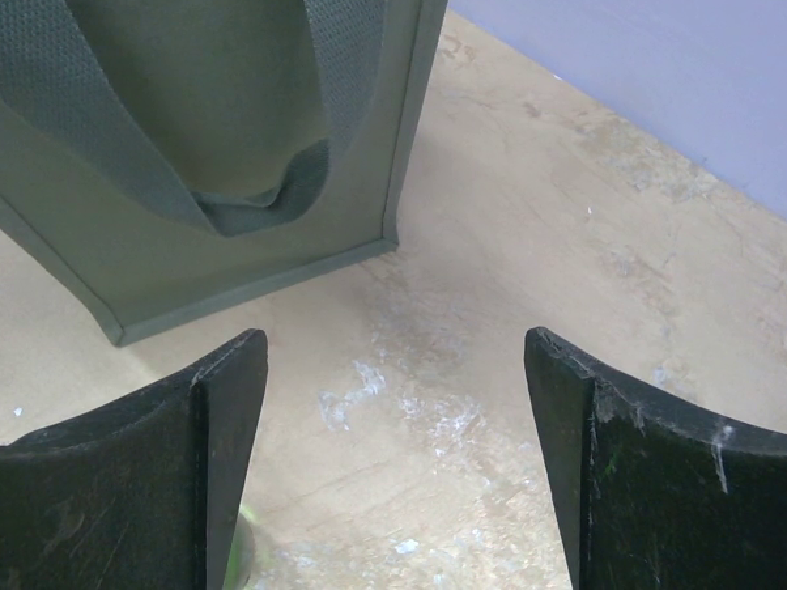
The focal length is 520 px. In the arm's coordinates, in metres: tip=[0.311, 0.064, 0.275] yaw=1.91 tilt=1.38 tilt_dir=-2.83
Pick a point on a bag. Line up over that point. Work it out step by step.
Bag: pixel (195, 128)
Where the gripper would land: (355, 468)
Error right in the image ≈ -0.091 m
Error up in the image ≈ 0.126 m
Image right, in the arm's axes = (cos(yaw), sin(yaw)) = (cos(1.91), sin(1.91)) = (-0.333, 0.943)
Image up, in the arm's axes = (-sin(yaw), cos(yaw)) = (-0.943, -0.333)
Move = error right × image right + error up × image up = -0.091 × (-0.333, 0.943) + 0.126 × (-0.943, -0.333) = (-0.089, -0.128) m
Target = tip + move = (0.311, 0.064) + (-0.089, -0.128) = (0.222, -0.064) m
Length of the move = √((-0.089)² + (-0.128)²) = 0.156 m
Lined up before moving (within 0.02 m)? 0.156 ≥ 0.02, so no
